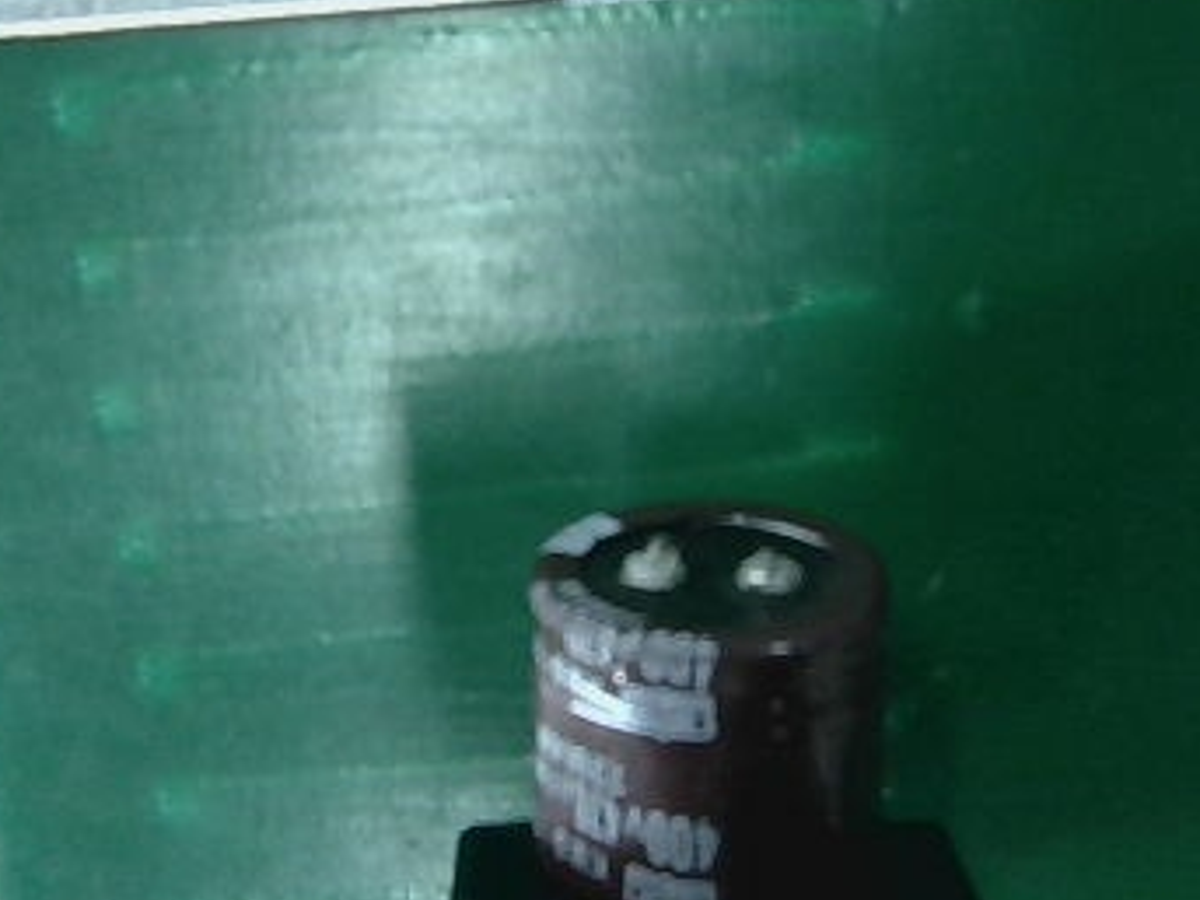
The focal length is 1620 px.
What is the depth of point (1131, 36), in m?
0.15
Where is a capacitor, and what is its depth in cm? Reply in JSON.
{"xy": [708, 635], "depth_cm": 12.9}
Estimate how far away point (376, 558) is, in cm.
17.4
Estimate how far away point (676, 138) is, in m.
0.16
